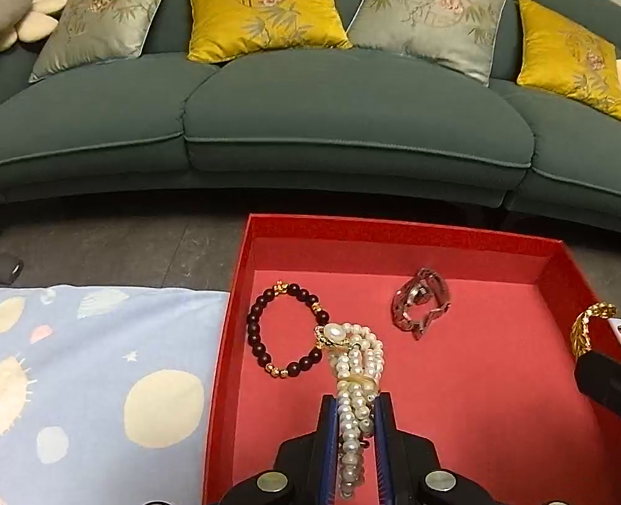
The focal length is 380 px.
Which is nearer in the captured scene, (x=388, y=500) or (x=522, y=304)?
(x=388, y=500)

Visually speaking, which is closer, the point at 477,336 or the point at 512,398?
the point at 512,398

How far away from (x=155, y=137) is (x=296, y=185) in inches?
12.05

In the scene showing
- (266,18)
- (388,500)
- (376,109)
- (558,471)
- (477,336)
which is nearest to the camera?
(388,500)

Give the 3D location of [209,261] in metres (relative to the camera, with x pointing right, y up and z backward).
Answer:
(-0.234, -0.015, -0.871)

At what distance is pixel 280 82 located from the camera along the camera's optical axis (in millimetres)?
724

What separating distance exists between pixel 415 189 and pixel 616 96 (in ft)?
2.722

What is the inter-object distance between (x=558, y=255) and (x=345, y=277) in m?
0.171

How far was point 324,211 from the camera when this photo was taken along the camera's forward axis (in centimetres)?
103.3

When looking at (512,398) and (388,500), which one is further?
(512,398)

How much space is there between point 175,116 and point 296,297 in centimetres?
57.7

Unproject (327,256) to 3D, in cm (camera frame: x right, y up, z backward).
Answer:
(1.2, -0.3, -27.3)

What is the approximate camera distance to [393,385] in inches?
8.44

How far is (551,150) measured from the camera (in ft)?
2.256

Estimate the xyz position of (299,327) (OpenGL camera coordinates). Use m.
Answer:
(-0.007, -0.048, -0.244)

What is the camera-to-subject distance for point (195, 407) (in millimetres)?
197

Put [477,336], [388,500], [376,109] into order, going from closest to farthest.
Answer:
[388,500] < [477,336] < [376,109]

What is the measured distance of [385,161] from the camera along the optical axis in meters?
0.705

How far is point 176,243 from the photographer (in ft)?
3.002

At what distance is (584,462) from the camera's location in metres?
0.166

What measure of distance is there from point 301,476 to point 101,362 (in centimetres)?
19.0

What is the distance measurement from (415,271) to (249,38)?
2.803 feet

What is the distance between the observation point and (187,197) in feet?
3.494
